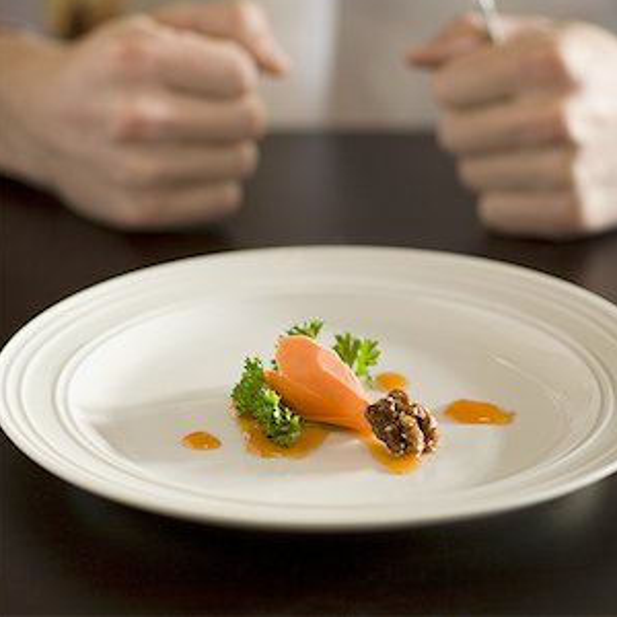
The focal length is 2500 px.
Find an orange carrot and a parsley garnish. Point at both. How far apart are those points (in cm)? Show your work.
Orange carrot: pixel (317, 383), depth ≈ 91.6 cm
Parsley garnish: pixel (264, 406), depth ≈ 90.7 cm
Gap in the image plane ≈ 2.1 cm
Depth gap = 91.6 - 90.7 = 0.9 cm
Total distance = √(gap in the image plane² + depth gap²) = √(2.1² + 0.9²) = 2.3 cm
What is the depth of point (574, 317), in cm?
98.3
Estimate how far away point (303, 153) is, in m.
1.31
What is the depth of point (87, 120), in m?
1.22
